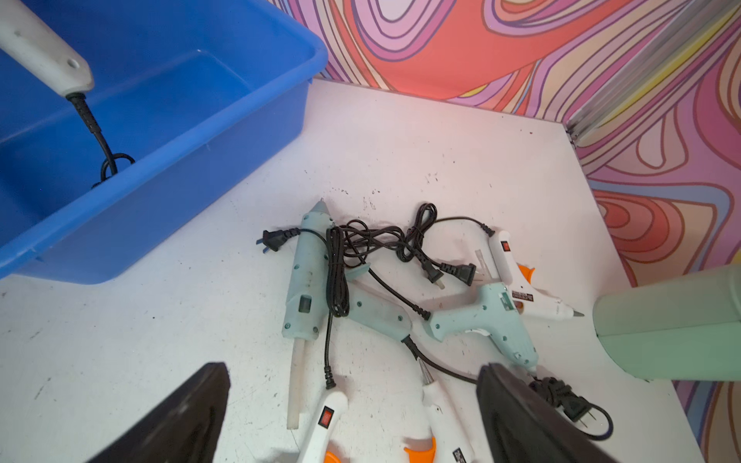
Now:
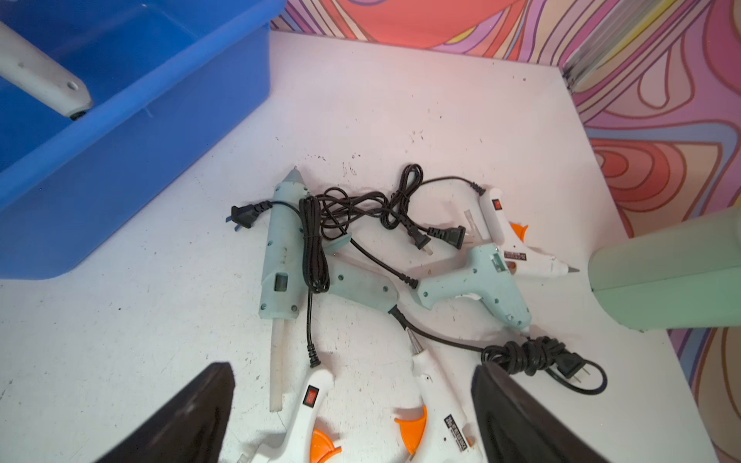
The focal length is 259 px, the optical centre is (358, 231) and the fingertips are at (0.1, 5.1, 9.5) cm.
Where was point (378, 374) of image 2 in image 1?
[389, 401]
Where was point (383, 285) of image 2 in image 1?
[398, 315]
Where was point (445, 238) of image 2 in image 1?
[457, 274]
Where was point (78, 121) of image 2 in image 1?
[153, 154]
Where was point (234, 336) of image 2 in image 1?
[256, 352]
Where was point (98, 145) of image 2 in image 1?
[163, 172]
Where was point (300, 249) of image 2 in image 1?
[324, 274]
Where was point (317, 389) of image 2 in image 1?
[332, 411]
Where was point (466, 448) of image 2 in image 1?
out of view
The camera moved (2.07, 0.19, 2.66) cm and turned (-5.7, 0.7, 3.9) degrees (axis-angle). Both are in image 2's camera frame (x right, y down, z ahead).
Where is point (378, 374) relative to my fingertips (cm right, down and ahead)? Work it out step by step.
In image 1: (389, 401)
Lens distortion: small
Without the rotation = (389, 401) rotated by (5.7, -0.7, -3.9) degrees = (394, 364)
Shift in x = 394 - 378 = 16 px
Pixels from centre = 394 - 358 = 36 px
Depth = (focal length * move right - pixels from centre * move ahead) / shift = (259 * 2.07 - 36 * 2.66) / 16 = (536.13 - 95.76) / 16 = 440.37 / 16 = 27.5 cm
Right of the camera ≈ 2.1 cm
Down from the camera ≈ 14.2 cm
From the fingertips = (right, down, depth) - fingertips = (2.1, 14.2, 27.5) - (0.1, 5.1, 9.5) = (2.0, 9.1, 18.0) cm
Between the fingers? no
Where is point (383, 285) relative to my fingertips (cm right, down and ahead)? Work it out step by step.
In image 1: (398, 315)
Lens distortion: small
Without the rotation = (398, 315) rotated by (5.7, -0.7, -3.9) degrees = (398, 285)
Shift in x = 398 - 383 = 15 px
Pixels from centre = 398 - 358 = 40 px
Depth = (focal length * move right - pixels from centre * move ahead) / shift = (259 * 2.07 - 40 * 2.66) / 15 = (536.13 - 106.4) / 15 = 429.73 / 15 = 28.6 cm
Right of the camera ≈ 2.8 cm
Down from the camera ≈ 5.6 cm
From the fingertips = (right, down, depth) - fingertips = (2.8, 5.6, 28.6) - (0.1, 5.1, 9.5) = (2.7, 0.5, 19.1) cm
Between the fingers? no
